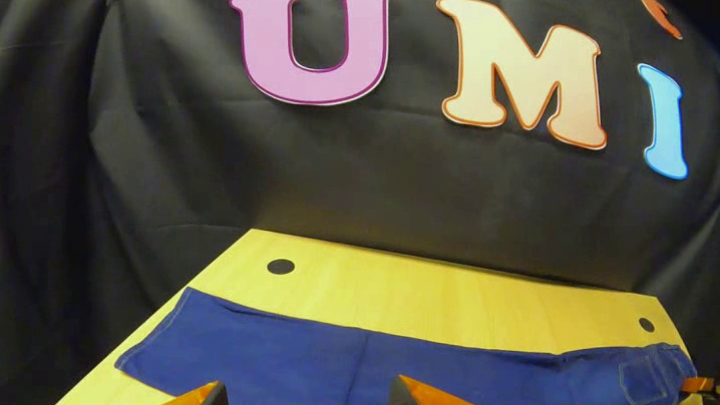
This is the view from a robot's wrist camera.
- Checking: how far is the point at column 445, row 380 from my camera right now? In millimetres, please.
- Roughly 361 mm from the viewpoint.
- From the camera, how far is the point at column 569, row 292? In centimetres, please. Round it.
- The point at column 569, row 292 sits about 57 cm away.
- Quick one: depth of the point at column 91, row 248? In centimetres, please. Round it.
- About 63 cm from the camera.
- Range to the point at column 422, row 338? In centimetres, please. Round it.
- The depth is 44 cm.
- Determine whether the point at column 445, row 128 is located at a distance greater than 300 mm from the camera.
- Yes
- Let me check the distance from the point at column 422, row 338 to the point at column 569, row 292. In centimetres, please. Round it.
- I get 39 cm.
